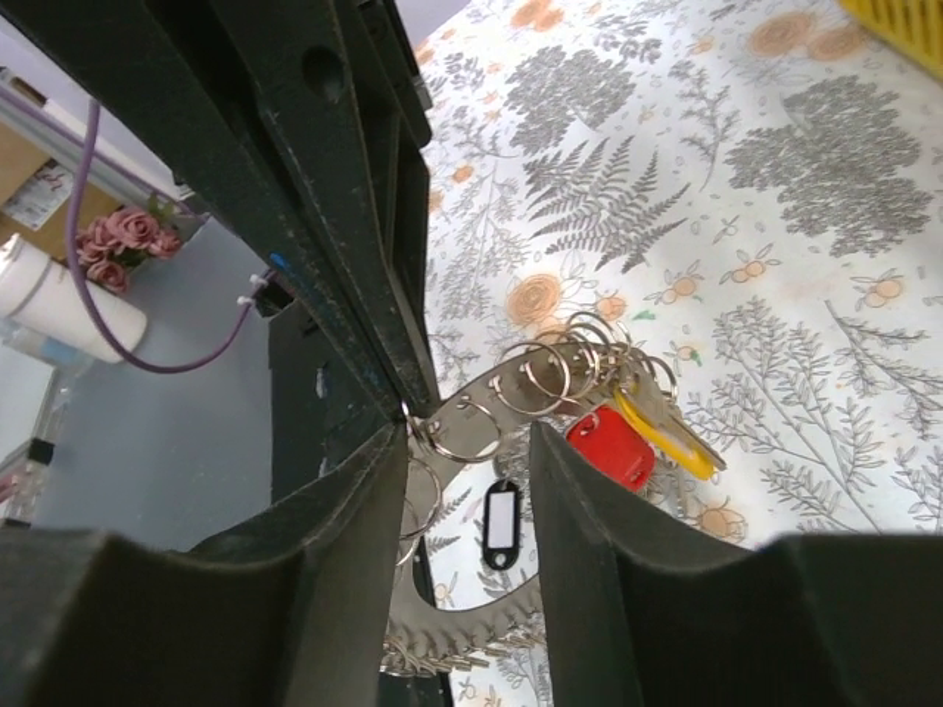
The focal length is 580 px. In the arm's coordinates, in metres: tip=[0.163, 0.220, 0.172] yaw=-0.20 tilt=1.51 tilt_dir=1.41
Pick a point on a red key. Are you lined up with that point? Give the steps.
Red key: pixel (604, 438)
Going straight down, the gripper lands at: (466, 434)
Error right in the picture: about 0.019 m
Error up in the picture: about 0.018 m
Picture right, in the arm's axes = (cos(yaw), sin(yaw)) = (cos(-0.20), sin(-0.20)) = (0.980, -0.199)
Picture up, in the arm's axes = (-sin(yaw), cos(yaw)) = (0.199, 0.980)
Move = error right * picture right + error up * picture up = 0.019 * (0.980, -0.199) + 0.018 * (0.199, 0.980) = (0.022, 0.014) m
Target = tip + move = (0.163, 0.220) + (0.022, 0.014) = (0.185, 0.234) m
Length of the move = sqrt(0.022^2 + 0.014^2) = 0.026 m
Lined up (within 0.02 m)? 0.026 >= 0.02, so no
